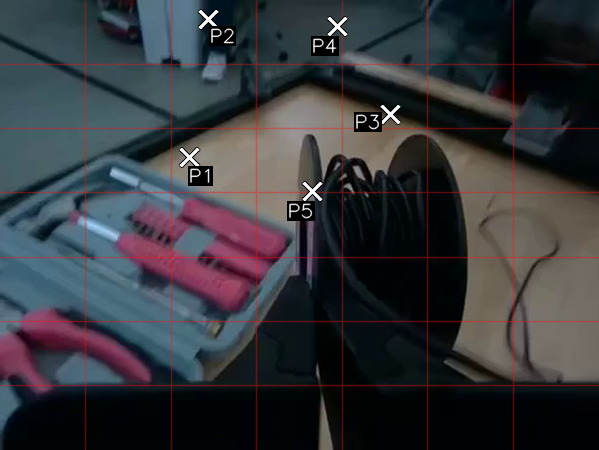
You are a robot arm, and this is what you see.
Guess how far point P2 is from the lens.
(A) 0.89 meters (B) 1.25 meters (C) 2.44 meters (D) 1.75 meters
C

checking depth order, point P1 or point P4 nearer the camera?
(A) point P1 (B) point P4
A

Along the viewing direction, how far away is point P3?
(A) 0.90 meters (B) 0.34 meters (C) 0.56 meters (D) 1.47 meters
C

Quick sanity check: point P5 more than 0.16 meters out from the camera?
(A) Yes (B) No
B

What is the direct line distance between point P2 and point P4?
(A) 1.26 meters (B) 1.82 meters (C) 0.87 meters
A

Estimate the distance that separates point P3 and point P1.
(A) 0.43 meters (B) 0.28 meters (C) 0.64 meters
B

